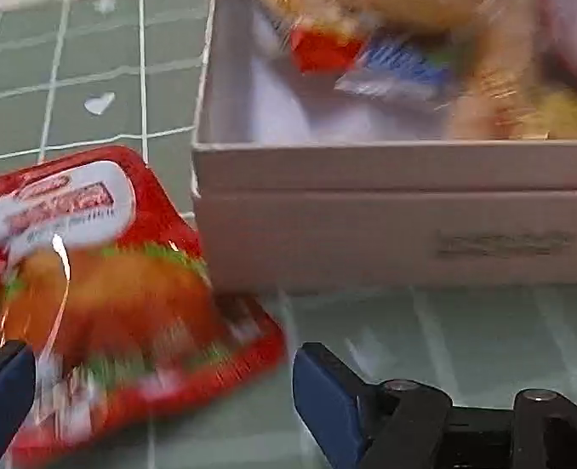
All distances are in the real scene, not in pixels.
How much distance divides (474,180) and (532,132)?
0.044 metres

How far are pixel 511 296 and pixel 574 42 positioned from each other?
17.8 cm

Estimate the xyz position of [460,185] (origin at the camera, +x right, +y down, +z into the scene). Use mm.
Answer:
(52, -14, 184)

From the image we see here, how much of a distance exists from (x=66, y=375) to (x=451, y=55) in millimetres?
209

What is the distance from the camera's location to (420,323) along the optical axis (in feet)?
0.704

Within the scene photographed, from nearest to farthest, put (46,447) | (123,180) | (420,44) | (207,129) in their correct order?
(46,447) → (207,129) → (123,180) → (420,44)

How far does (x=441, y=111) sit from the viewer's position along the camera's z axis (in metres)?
0.272

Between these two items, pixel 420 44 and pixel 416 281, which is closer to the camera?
pixel 416 281

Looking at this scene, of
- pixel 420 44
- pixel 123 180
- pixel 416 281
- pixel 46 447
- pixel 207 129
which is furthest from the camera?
pixel 420 44

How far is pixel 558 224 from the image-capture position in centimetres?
19.6

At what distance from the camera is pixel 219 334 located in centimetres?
21.2

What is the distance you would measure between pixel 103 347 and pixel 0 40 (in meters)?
0.240

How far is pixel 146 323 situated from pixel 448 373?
0.332 ft

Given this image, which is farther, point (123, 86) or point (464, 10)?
point (123, 86)

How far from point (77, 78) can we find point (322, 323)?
0.189m

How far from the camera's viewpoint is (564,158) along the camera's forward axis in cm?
17.5

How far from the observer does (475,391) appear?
19.8 cm

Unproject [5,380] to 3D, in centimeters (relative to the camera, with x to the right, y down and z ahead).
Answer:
(-4.9, 2.7, 10.3)

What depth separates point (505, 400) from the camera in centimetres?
19.5

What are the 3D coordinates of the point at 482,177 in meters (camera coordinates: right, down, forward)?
(0.058, -0.016, 0.182)

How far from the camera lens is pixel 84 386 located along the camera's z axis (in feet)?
0.608

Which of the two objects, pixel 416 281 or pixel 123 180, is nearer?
pixel 416 281

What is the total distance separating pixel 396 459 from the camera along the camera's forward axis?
77 mm
